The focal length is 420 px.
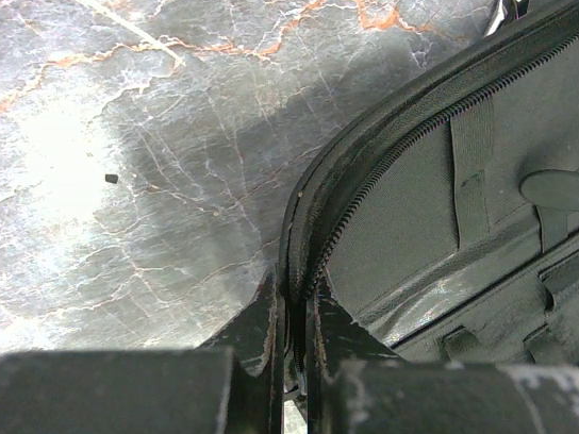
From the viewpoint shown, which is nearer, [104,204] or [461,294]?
[104,204]

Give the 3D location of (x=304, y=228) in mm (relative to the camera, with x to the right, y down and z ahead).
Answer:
(4, 3, 118)

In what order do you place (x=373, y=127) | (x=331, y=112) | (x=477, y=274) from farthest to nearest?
(x=477, y=274) > (x=331, y=112) > (x=373, y=127)

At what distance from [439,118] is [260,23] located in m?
0.070

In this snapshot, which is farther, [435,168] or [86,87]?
[435,168]

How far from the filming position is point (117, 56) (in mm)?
136

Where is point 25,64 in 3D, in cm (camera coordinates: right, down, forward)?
(-8.1, -4.7, 12.9)

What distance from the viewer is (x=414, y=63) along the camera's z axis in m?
0.168

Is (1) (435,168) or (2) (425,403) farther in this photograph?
(1) (435,168)

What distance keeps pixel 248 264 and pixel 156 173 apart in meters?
0.051

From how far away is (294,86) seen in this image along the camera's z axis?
0.156 metres

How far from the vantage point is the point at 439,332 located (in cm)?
20.1

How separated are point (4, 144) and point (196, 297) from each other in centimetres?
8.5

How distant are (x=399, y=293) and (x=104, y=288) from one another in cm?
12.3

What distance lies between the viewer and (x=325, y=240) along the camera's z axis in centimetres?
11.8

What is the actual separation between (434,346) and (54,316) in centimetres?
16.8

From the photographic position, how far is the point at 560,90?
0.177 metres

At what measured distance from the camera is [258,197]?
0.165m

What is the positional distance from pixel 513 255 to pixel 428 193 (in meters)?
0.070

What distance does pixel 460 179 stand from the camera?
17.3 centimetres

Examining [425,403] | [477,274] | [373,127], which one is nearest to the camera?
[425,403]

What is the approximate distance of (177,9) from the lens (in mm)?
137

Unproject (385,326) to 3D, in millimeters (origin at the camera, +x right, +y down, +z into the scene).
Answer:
(44, 50, 190)
